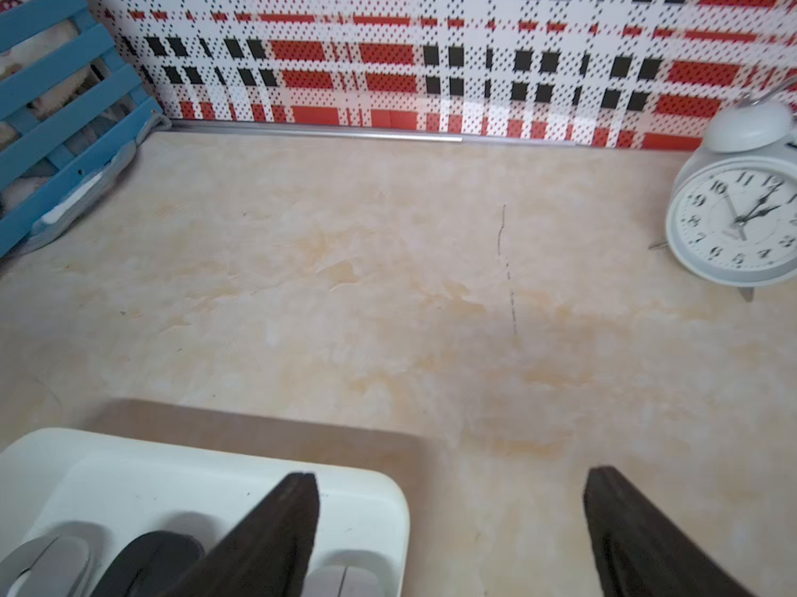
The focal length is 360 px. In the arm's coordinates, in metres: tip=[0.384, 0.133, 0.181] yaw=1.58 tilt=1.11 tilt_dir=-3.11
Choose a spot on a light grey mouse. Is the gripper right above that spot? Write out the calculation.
Light grey mouse: at (33, 586)
Where the gripper would land: (456, 549)
Error right in the image ≈ -0.254 m
Error up in the image ≈ -0.022 m
Image right, in the arm's axes = (cos(yaw), sin(yaw)) = (cos(1.58), sin(1.58)) = (-0.009, 1.000)
Image up, in the arm's axes = (-sin(yaw), cos(yaw)) = (-1.000, -0.009)
Move = error right × image right + error up × image up = -0.254 × (-0.009, 1.000) + (-0.022) × (-1.000, -0.009) = (0.024, -0.254) m
New position = tip + move = (0.384, 0.133) + (0.024, -0.254) = (0.408, -0.121) m
Length of the move = √(0.024² + (-0.254)²) = 0.255 m
Lined up (within 0.02 m)? 0.255 ≥ 0.02, so no
